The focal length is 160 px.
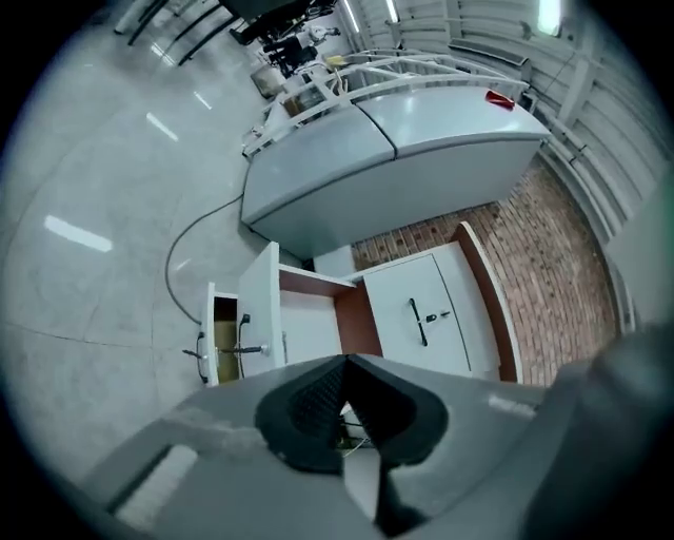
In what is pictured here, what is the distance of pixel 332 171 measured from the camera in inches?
18.70

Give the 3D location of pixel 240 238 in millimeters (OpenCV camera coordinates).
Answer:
(-421, -145, 591)

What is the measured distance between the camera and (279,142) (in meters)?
0.661

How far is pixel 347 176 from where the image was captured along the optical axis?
0.501 meters

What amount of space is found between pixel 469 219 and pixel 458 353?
36.21 inches

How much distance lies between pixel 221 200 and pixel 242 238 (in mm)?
183

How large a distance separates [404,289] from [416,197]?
52.3 cm

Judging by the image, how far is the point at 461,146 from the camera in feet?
1.299

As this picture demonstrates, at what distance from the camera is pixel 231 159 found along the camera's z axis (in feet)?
1.990

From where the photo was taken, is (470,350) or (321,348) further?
(321,348)

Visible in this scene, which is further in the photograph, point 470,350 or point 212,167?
point 212,167

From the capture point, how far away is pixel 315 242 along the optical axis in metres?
0.863

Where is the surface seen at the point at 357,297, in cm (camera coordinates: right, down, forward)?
(4.5, 6.8, 43.7)

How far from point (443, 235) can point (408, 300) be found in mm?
737

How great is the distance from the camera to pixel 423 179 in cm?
55.2

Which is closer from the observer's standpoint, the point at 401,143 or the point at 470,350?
the point at 470,350

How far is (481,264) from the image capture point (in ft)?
0.890

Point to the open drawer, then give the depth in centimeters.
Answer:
(306, 323), 39.4 centimeters
